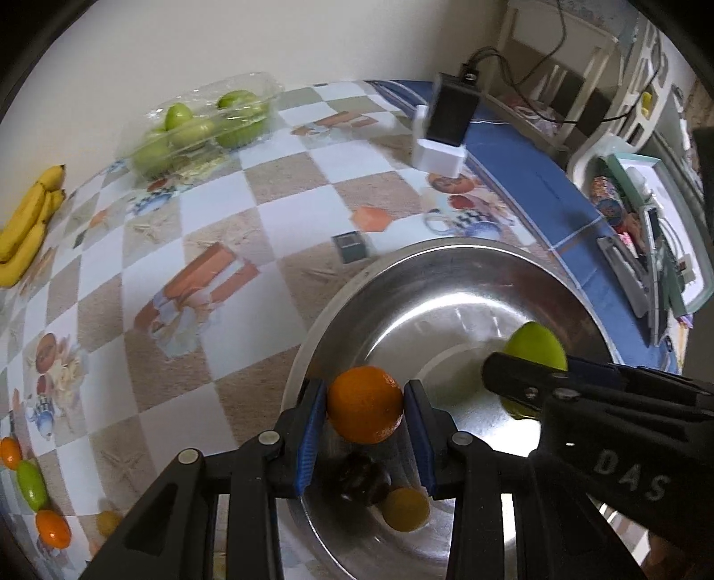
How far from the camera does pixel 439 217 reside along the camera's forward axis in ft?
0.697

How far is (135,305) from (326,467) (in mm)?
179

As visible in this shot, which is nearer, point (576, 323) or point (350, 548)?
point (350, 548)

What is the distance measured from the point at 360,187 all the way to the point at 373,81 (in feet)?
0.957

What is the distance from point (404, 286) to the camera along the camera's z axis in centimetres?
15.6

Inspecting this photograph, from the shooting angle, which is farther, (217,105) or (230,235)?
(217,105)

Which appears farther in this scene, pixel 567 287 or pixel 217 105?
pixel 217 105

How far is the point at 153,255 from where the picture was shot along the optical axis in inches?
6.86

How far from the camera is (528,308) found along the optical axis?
0.169 m

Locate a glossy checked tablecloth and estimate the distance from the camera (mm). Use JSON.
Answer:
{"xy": [214, 210], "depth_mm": 197}

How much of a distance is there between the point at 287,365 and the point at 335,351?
36mm

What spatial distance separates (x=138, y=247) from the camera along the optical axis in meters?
0.176

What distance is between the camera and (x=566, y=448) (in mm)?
49

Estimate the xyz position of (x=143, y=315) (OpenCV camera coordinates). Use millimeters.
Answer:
(-160, 1, 154)

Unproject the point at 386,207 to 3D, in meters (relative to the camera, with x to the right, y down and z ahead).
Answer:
(0.020, -0.087, 0.211)

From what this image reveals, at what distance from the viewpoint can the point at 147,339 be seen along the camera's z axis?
0.149 m

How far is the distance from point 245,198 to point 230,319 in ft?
0.362

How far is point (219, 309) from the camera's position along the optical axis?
0.536ft
